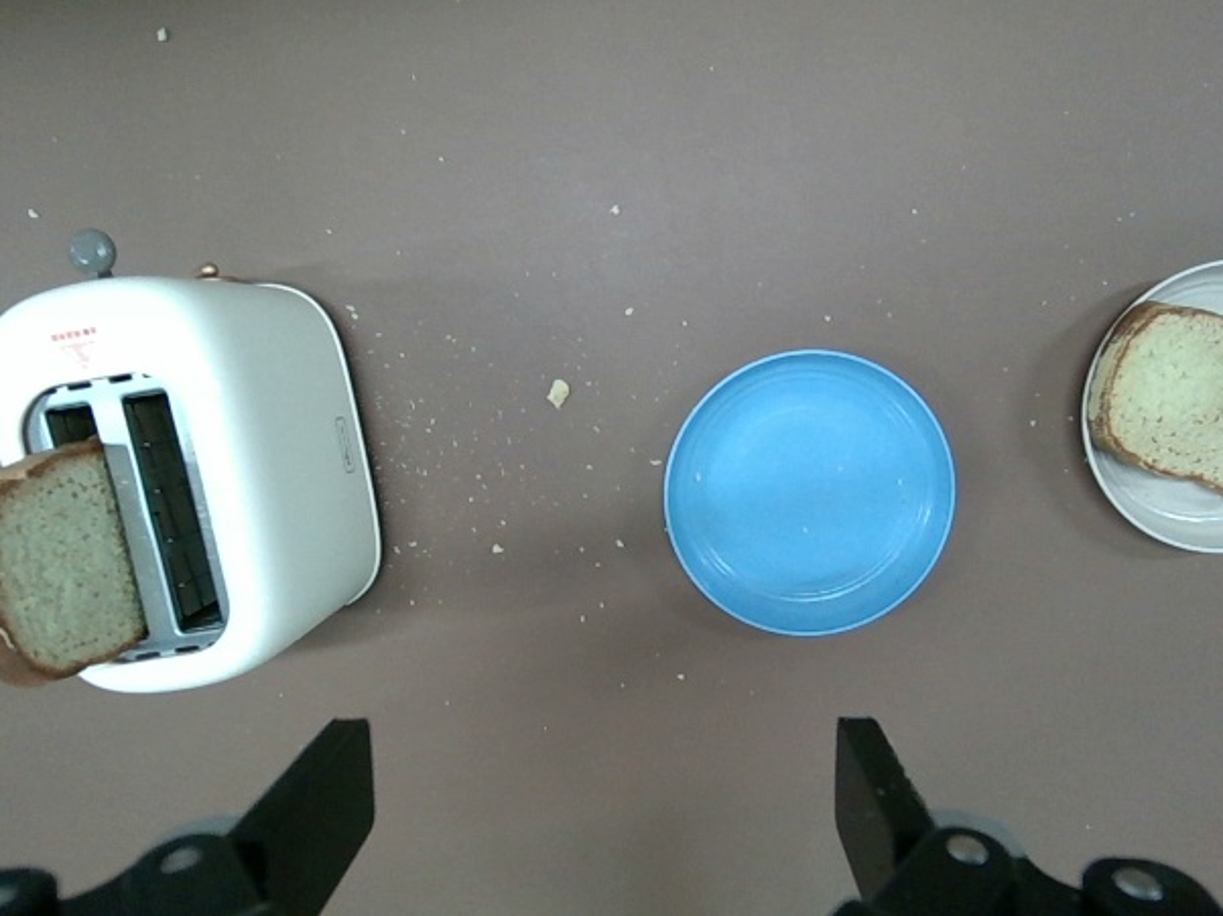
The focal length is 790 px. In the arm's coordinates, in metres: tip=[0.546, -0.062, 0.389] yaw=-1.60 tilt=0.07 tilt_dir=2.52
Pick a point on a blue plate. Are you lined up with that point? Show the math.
Blue plate: at (809, 480)
Where the gripper would land: (665, 440)
Error right in the image: about 0.100 m
Error up in the image: about -0.029 m
Image right, in the arm's axes = (cos(yaw), sin(yaw)) = (cos(-1.60), sin(-1.60)) = (-0.029, -1.000)
Image up, in the arm's axes = (-sin(yaw), cos(yaw)) = (1.000, -0.029)
Move = error right * image right + error up * image up = 0.100 * (-0.029, -1.000) + (-0.029) * (1.000, -0.029) = (-0.032, -0.099) m
Target = tip + move = (0.546, -0.062) + (-0.032, -0.099) = (0.514, -0.161) m
Distance to move = sqrt((-0.032)^2 + (-0.099)^2) = 0.104 m
Lined up (within 0.02 m)? 0.104 >= 0.02, so no
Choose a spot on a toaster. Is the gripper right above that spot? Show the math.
Toaster: at (210, 382)
Where the gripper would land: (665, 440)
Error right in the image: about -0.228 m
Error up in the image: about 0.057 m
Image right, in the arm's axes = (cos(yaw), sin(yaw)) = (cos(-1.60), sin(-1.60)) = (-0.029, -1.000)
Image up, in the arm's axes = (-sin(yaw), cos(yaw)) = (1.000, -0.029)
Move = error right * image right + error up * image up = -0.228 * (-0.029, -1.000) + 0.057 * (1.000, -0.029) = (0.064, 0.226) m
Target = tip + move = (0.546, -0.062) + (0.064, 0.226) = (0.610, 0.164) m
Distance to move = sqrt(0.064^2 + 0.226^2) = 0.235 m
Lined up (within 0.02 m)? 0.235 >= 0.02, so no
